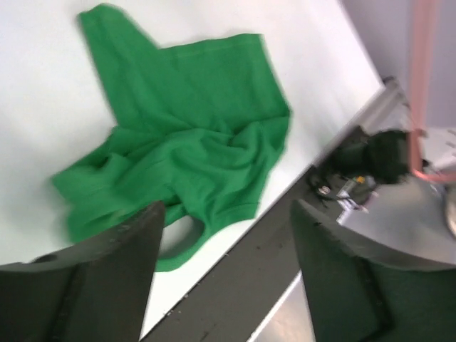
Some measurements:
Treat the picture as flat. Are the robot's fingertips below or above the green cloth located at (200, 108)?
below
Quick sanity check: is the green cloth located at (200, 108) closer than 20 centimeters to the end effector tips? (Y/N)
N
